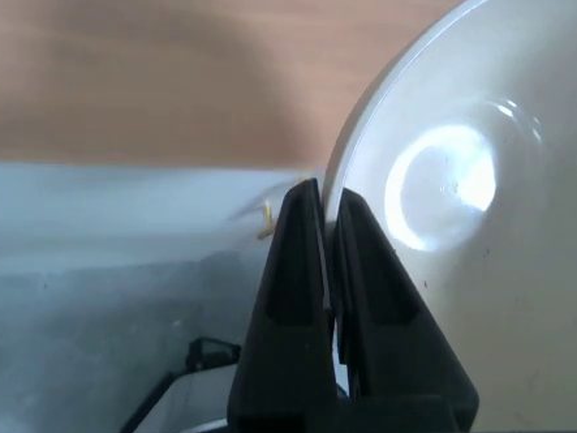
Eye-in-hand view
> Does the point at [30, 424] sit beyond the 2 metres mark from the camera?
No.
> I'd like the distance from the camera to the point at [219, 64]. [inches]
10.5
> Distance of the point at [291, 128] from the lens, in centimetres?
28.2
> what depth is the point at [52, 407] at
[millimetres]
840
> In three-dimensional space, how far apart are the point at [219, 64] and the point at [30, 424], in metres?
0.876
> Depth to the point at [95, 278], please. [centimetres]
89.8
